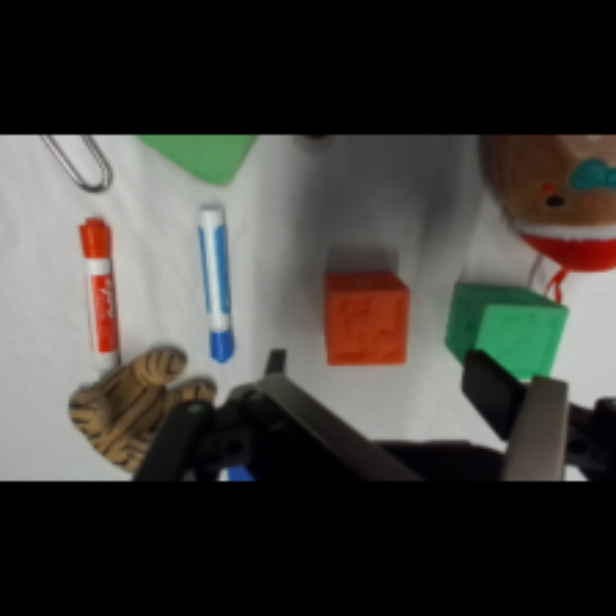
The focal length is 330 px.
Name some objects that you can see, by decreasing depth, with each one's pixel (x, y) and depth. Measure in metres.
brown plush toy: [119, 416]; 0.257 m
red marker: [94, 237]; 0.250 m
blue marker: [213, 218]; 0.242 m
metal carabiner: [56, 152]; 0.241 m
light green object: [521, 328]; 0.233 m
orange block: [367, 314]; 0.231 m
light green object: [213, 158]; 0.224 m
brown plush toy: [559, 191]; 0.188 m
blue object: [592, 174]; 0.177 m

